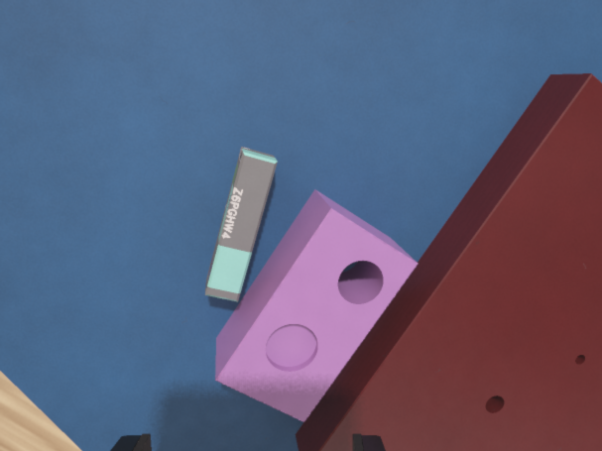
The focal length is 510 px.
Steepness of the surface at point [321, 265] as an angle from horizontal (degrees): 0
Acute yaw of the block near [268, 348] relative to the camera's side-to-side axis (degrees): 56
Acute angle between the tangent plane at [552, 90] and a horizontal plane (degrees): 90
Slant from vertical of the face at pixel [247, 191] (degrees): 90
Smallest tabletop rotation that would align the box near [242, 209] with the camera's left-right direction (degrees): 73
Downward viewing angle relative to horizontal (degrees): 73
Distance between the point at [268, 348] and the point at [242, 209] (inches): 2
